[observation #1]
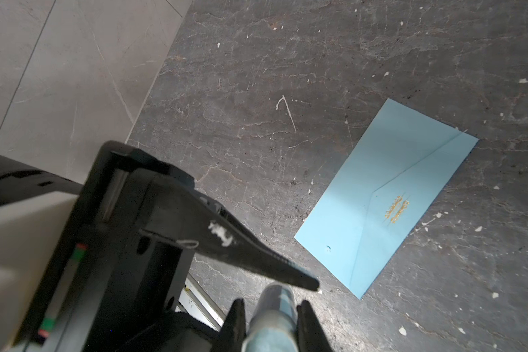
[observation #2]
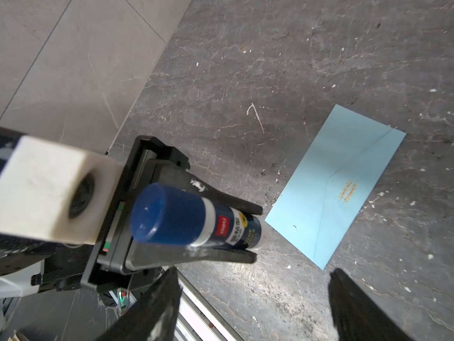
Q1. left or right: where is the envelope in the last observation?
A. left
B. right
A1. B

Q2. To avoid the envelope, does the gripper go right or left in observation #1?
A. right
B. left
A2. B

